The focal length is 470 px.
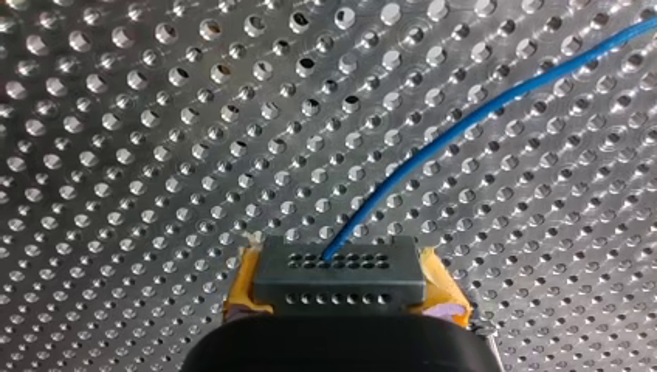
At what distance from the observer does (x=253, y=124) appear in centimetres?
23.5

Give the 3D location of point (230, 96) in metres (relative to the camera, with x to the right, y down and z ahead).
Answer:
(-0.049, -0.050, 0.227)

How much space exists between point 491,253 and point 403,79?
12.6 centimetres

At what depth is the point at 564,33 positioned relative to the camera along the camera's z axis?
0.678 ft

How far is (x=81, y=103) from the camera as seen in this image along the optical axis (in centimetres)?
23.0

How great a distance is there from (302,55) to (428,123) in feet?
0.23

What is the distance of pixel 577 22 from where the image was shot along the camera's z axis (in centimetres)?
20.4

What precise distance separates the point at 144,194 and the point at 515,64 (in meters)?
0.20

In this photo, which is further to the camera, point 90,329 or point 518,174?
point 90,329

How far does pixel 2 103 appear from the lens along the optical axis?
9.06 inches

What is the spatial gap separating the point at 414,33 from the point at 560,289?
194 millimetres

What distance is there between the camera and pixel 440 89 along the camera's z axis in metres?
0.22

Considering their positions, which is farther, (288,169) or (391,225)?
(391,225)

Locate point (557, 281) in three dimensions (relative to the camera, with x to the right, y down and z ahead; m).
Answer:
(0.143, 0.052, 0.295)

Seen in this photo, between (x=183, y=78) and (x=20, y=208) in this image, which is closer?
(x=183, y=78)

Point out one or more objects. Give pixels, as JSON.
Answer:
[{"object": "blue cable", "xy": [479, 112]}, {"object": "grey perforated connector block", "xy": [341, 272]}]

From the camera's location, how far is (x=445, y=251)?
282 millimetres

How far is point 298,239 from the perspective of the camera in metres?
0.28
